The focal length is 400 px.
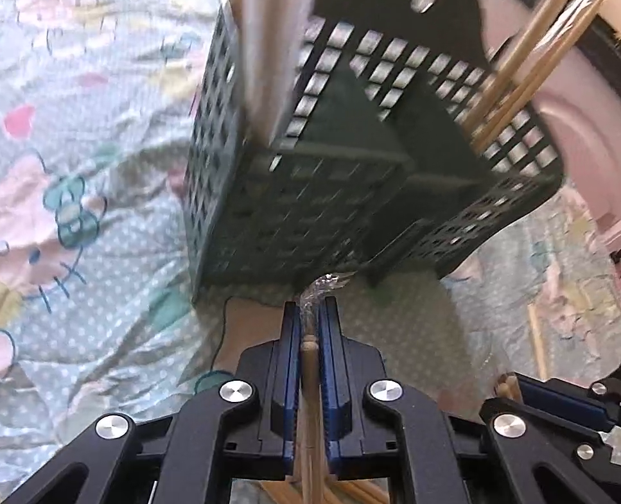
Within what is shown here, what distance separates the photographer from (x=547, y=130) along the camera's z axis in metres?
0.184

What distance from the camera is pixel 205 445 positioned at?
0.215ft

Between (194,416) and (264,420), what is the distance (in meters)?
0.015

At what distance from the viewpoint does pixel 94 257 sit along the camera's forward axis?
17.8 cm

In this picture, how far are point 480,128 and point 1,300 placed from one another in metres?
0.278

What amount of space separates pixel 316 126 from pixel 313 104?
0.46 inches

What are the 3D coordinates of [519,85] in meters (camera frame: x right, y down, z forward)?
(0.120, -0.093, 0.190)

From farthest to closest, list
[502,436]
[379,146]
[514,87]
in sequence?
[514,87] → [379,146] → [502,436]

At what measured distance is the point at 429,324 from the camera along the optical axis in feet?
0.786

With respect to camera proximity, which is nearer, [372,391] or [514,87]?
[372,391]

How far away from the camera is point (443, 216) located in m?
0.184

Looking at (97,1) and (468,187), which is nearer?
(468,187)

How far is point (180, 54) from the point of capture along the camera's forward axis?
10.63 inches

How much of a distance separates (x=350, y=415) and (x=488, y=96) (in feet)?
0.663

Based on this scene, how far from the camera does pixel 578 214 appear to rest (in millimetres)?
408

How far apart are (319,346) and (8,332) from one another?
0.481ft

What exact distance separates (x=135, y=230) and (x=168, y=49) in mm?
167

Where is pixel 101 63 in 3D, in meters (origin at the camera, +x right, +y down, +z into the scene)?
(-0.153, -0.135, 0.237)

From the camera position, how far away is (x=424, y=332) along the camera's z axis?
0.771ft

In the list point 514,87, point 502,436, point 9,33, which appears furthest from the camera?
point 9,33

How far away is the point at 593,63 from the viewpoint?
1.427 ft

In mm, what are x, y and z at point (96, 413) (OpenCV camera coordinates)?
(-92, 72, 144)
